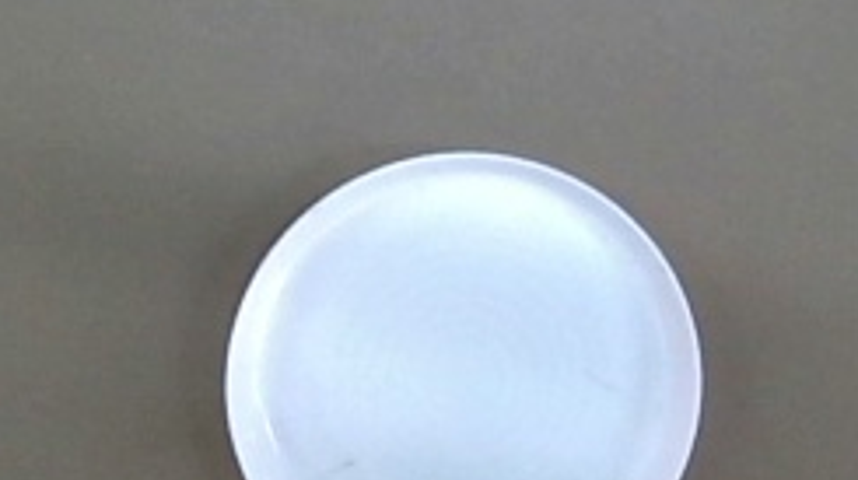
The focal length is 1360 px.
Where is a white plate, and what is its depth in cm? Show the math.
Pixel: (464, 359)
Edge pixels: (225, 385), (698, 385)
Size in pixels = 698 - 225 = 473 px
Real size ≈ 18.6 cm
Depth = focal length * real size / size in pixels = 1360 * 18.6 / 473 = 53.5 cm
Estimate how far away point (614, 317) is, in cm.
53.7
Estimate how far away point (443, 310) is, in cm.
53.7
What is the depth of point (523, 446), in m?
0.545
